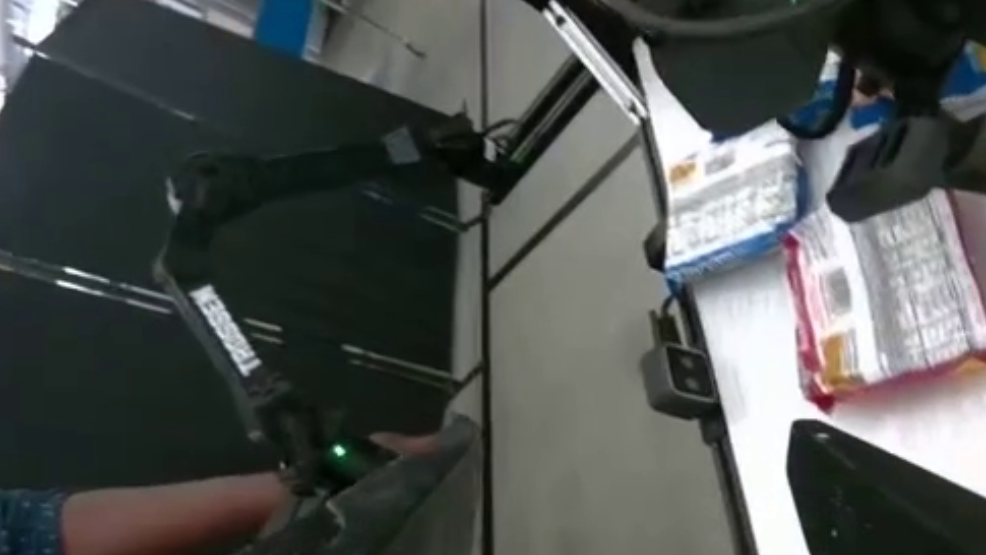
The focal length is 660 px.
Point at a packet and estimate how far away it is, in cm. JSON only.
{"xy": [893, 318], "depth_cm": 34.7}
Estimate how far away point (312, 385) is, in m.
2.365
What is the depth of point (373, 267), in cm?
272.2
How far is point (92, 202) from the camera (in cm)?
210.2
